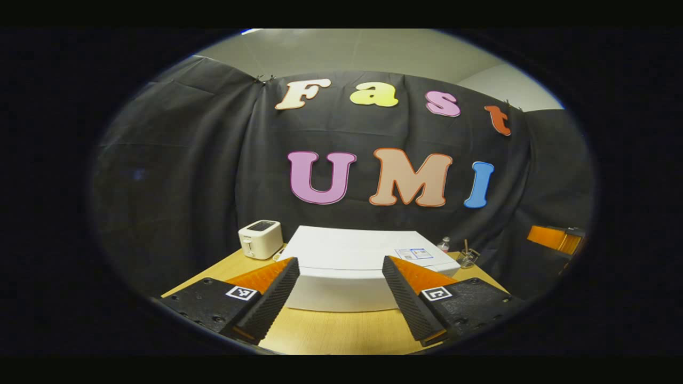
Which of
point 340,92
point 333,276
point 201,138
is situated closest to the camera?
point 333,276

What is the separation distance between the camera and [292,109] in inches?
27.80

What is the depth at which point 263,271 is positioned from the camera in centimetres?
9.9

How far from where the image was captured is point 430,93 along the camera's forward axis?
0.58 m

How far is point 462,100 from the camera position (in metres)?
0.54

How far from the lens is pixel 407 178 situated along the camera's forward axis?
0.66m

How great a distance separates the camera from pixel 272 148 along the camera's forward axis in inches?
28.90

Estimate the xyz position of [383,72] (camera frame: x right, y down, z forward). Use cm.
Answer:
(21.1, -68.1, 62.2)

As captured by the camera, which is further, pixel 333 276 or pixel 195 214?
pixel 195 214

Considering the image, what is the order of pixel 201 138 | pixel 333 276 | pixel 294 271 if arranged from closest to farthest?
pixel 294 271, pixel 333 276, pixel 201 138

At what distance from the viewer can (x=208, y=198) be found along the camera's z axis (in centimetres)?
59.9

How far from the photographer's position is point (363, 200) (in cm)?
69.6

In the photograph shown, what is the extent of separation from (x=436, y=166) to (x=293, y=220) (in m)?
0.68

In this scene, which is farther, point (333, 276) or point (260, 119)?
point (260, 119)

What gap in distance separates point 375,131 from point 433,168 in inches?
11.88

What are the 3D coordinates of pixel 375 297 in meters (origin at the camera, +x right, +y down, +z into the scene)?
(0.069, 0.240, 0.283)

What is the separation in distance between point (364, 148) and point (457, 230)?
59.0 centimetres

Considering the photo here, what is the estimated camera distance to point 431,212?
2.155 ft

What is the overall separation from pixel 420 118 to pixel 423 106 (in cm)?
7.5

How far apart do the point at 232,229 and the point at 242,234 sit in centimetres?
30.3

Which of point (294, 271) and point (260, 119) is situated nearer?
point (294, 271)

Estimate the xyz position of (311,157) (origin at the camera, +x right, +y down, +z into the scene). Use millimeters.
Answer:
(-126, -176, 708)

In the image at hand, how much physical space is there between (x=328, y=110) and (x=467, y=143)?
25.29 inches
